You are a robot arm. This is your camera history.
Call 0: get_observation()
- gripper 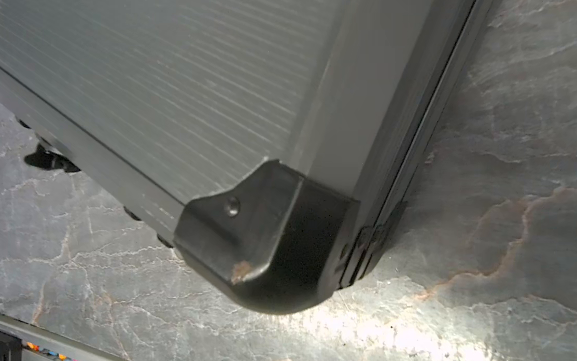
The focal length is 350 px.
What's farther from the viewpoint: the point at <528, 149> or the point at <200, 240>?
The point at <528, 149>.

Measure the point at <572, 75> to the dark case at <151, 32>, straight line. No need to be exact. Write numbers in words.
Eighteen centimetres.

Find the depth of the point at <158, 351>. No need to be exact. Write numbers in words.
Twenty-seven centimetres.

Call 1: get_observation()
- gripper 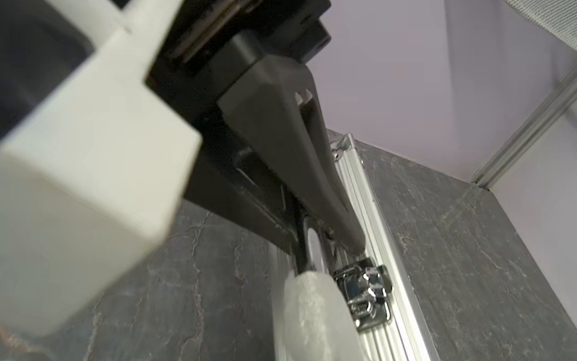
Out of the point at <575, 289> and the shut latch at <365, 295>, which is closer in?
The shut latch at <365, 295>.

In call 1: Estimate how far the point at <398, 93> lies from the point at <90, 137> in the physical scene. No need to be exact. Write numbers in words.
Sixty-three centimetres.

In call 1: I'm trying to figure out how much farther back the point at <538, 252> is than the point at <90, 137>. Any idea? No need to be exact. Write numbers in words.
Fifty-four centimetres.

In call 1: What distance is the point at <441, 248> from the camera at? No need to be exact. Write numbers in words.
Fifty centimetres.

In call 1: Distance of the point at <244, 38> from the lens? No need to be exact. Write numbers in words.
Ten centimetres.

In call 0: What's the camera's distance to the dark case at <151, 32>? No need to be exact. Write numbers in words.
Fourteen centimetres.

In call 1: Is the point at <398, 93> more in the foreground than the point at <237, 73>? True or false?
False.

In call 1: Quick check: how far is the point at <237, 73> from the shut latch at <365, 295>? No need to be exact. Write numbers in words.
Nine centimetres.

